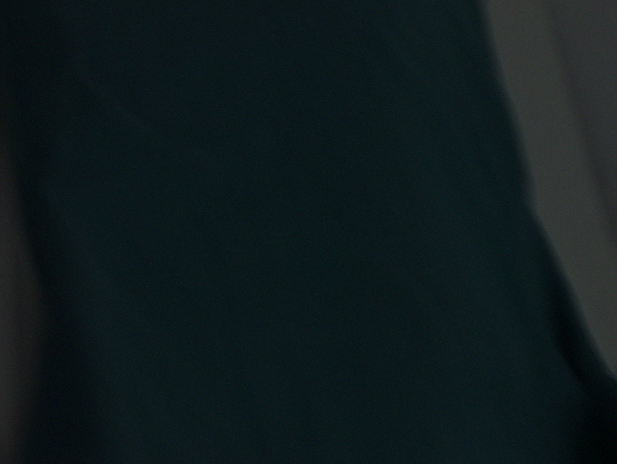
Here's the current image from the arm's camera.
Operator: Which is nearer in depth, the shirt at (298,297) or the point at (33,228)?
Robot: The point at (33,228).
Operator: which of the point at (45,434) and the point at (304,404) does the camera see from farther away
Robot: The point at (304,404).
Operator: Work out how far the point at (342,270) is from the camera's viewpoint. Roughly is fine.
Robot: Roughly 382 mm.
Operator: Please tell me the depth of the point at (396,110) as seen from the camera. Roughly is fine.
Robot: Roughly 515 mm.
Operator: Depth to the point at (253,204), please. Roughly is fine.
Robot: Roughly 341 mm.
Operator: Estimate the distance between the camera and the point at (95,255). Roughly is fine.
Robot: Roughly 247 mm.
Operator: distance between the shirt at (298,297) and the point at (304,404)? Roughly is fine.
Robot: Roughly 44 mm.
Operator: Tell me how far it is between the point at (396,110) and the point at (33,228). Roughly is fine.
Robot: Roughly 309 mm.
